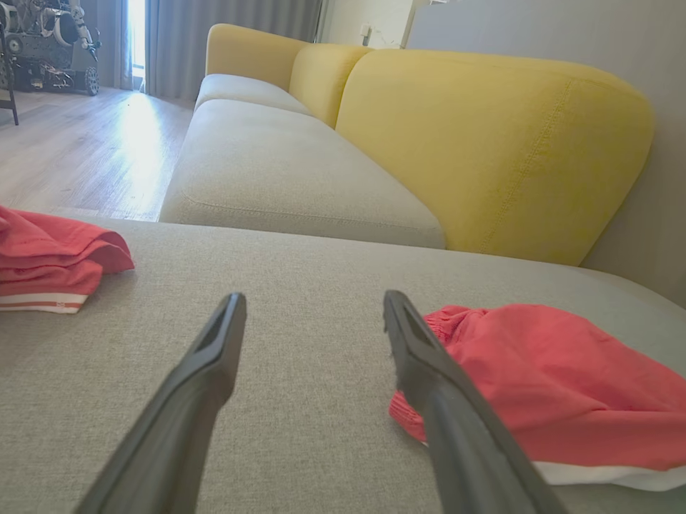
1. What is the depth value of the spot at column 621, row 398?
Options: 23 cm | 49 cm | 211 cm | 101 cm
23 cm
2. I want to know how far the spot at column 476, row 362 is from the camera.
Options: 13 cm | 22 cm | 8 cm | 5 cm
22 cm
3. How much is the distance from the spot at column 476, row 362 to the spot at column 249, row 263?
Options: 14 cm | 23 cm
23 cm
4. Relative to the spot at column 249, row 263, how far back does the spot at column 587, row 259 sit?
Options: 25 cm | 49 cm | 13 cm | 6 cm
49 cm
5. So how far is the spot at column 621, row 398 from the spot at column 41, row 103?
Options: 298 cm | 172 cm
298 cm
6. What's the depth to the spot at column 41, row 103?
Options: 205 cm | 109 cm | 31 cm | 58 cm
205 cm
7. Work out how far the spot at column 381, row 404 is from the camera's viewpoint.
Options: 23 cm | 86 cm | 45 cm
23 cm
8. Range to the spot at column 103, row 257?
Options: 53 cm | 110 cm | 26 cm
26 cm
